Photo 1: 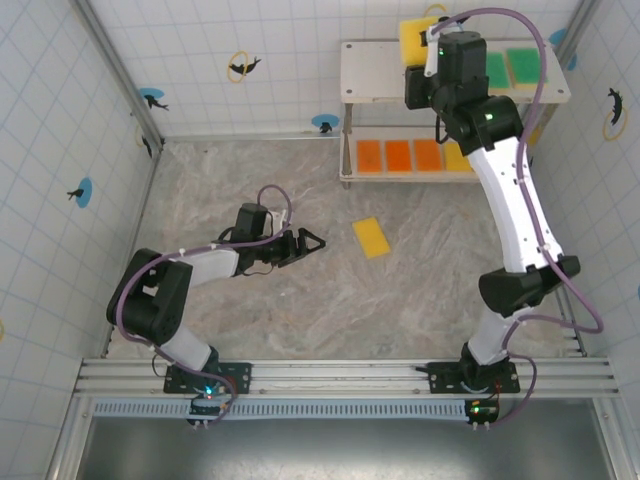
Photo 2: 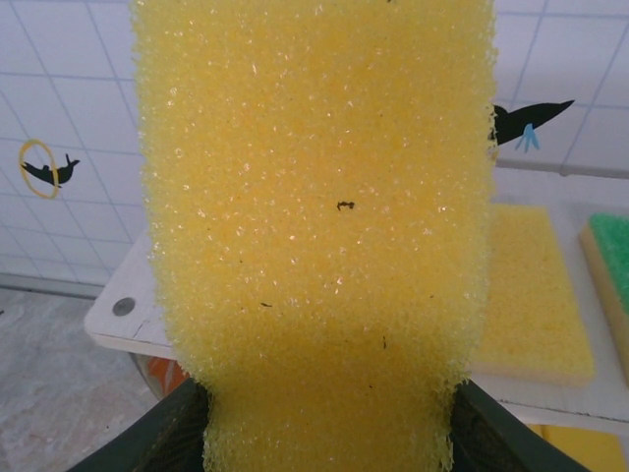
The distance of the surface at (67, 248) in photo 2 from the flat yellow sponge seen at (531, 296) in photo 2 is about 68 cm.
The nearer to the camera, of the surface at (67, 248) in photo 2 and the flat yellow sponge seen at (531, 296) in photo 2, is the flat yellow sponge seen at (531, 296) in photo 2.
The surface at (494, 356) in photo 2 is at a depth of 18 cm.
